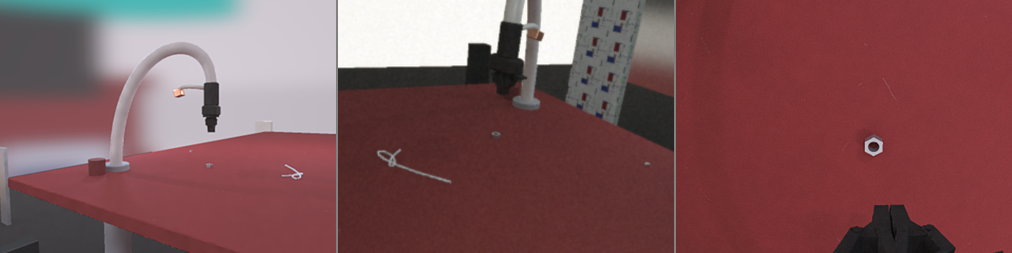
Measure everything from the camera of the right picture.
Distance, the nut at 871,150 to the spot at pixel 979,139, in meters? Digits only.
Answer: 0.131
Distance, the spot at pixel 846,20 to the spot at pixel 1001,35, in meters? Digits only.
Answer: 0.173
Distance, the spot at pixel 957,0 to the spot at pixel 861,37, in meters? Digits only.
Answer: 0.111
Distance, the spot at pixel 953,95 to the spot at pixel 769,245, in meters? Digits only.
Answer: 0.356
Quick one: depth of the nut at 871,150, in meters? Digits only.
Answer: 0.254
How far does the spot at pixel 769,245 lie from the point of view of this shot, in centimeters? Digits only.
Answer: 34.1
